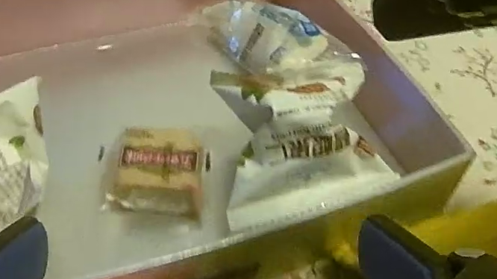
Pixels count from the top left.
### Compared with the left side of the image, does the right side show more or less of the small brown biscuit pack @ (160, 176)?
less

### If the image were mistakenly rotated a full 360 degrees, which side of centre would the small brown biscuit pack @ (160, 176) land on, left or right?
left

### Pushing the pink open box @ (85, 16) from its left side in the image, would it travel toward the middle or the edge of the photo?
the middle

